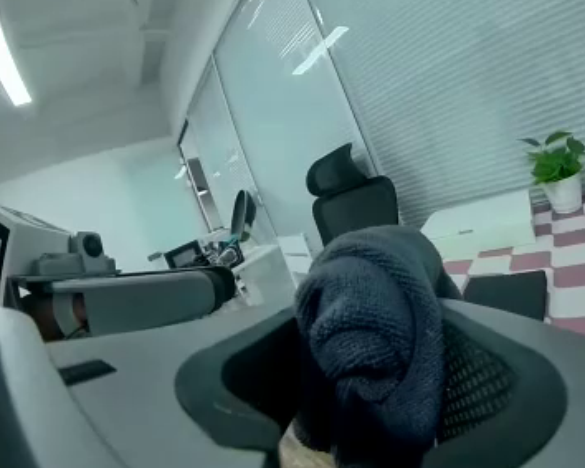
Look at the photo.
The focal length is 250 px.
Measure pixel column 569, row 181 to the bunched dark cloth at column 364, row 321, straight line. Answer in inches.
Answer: 25.8 inches or so.
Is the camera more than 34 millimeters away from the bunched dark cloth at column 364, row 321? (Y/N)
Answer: Y
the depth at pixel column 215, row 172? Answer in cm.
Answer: That's 251.6 centimeters.
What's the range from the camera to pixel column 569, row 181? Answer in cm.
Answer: Close to 33.2 centimeters.
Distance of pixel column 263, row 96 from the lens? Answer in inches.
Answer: Pixel column 263, row 96 sits about 55.0 inches away.
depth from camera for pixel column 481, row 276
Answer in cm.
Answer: 39.8 centimeters, roughly.
